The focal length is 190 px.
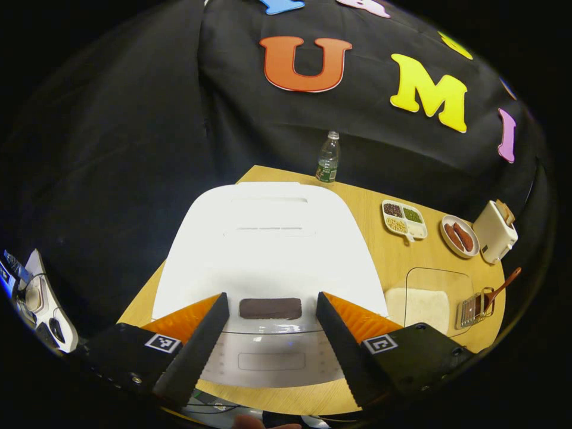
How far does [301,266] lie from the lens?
0.210 meters

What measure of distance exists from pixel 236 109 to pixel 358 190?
588 millimetres

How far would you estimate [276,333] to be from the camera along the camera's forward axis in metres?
0.142

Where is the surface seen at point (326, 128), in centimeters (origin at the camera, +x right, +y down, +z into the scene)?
(15.0, -35.0, 61.2)

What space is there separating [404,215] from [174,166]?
852 mm

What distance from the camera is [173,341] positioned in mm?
63

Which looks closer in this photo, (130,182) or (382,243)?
(382,243)

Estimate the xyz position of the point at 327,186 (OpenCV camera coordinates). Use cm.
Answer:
(12.9, -9.8, 57.5)

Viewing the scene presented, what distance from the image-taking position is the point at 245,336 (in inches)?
5.39

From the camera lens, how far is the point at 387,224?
1.561 feet

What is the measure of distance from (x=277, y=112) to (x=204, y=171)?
420 mm

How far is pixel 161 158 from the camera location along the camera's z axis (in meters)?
0.577

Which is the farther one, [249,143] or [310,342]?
[249,143]

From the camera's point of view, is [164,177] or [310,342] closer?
[310,342]

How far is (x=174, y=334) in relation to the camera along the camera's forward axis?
0.074 metres

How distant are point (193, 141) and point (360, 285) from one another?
77.5 centimetres

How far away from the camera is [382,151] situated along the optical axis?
1.994ft
